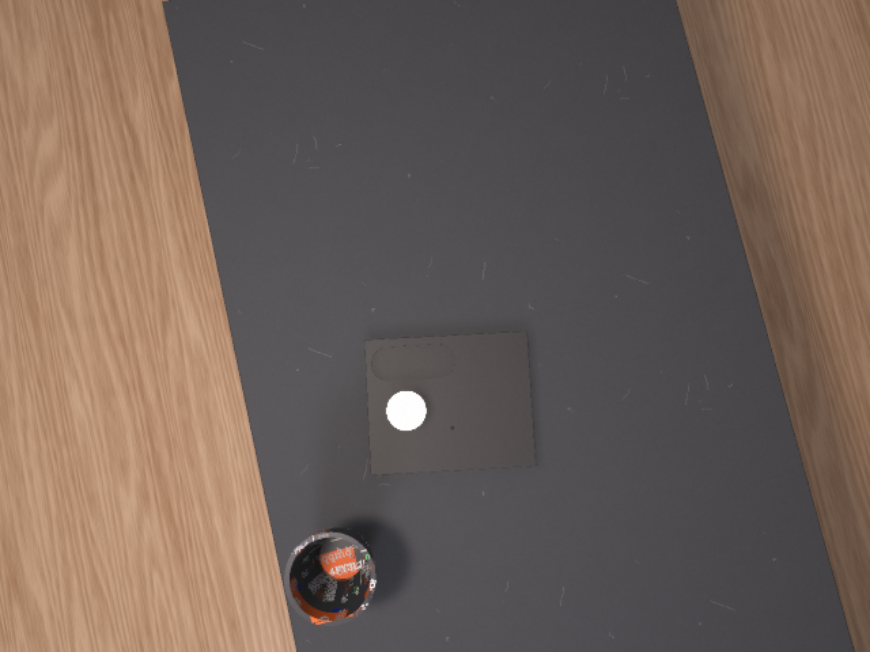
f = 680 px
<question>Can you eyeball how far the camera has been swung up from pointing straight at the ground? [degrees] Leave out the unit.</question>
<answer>5</answer>
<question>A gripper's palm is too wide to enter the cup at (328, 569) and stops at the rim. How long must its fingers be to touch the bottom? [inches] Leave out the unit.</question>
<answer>3.4</answer>
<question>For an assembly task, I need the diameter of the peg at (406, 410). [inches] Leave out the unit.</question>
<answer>1.6</answer>
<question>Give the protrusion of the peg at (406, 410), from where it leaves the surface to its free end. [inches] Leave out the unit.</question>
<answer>0.4</answer>
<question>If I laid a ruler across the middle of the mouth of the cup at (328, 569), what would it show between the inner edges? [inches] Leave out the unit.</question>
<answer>3.0</answer>
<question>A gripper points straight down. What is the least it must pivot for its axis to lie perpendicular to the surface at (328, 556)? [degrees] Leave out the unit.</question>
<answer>1</answer>
